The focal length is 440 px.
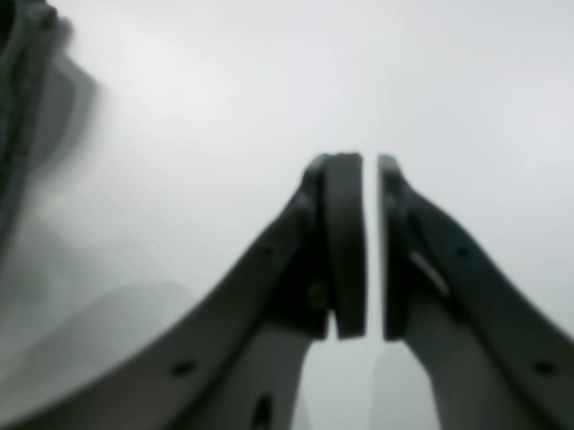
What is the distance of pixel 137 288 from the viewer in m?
0.193

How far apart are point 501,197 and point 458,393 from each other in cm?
13.2

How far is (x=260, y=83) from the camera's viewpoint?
0.689 ft

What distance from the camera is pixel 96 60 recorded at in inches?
8.93

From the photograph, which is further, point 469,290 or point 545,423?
point 469,290

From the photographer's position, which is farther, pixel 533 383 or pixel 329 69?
pixel 329 69

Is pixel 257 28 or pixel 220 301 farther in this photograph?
pixel 257 28

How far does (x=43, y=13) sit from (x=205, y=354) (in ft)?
0.679

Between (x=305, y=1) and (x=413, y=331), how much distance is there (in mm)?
184

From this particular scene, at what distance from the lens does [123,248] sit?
0.199 meters

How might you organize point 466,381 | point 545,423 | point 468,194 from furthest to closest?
point 468,194 > point 466,381 > point 545,423

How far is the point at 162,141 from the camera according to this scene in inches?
8.26

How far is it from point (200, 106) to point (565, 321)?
0.607 ft

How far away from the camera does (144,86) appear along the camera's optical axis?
0.718 feet

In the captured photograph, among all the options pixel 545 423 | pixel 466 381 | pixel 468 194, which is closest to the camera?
pixel 545 423

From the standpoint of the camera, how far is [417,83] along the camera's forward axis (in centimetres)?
19.8

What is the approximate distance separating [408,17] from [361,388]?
6.78 inches

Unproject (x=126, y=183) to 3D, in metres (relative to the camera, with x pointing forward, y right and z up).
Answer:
(0.207, -0.068, 0.014)

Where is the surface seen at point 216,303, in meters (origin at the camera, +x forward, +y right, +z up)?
(0.074, -0.011, -0.014)

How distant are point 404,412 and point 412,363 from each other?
18mm

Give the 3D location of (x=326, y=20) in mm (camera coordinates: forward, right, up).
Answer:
(214, 20, 95)

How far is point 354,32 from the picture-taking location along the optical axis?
210 millimetres

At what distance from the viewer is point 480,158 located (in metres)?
0.183
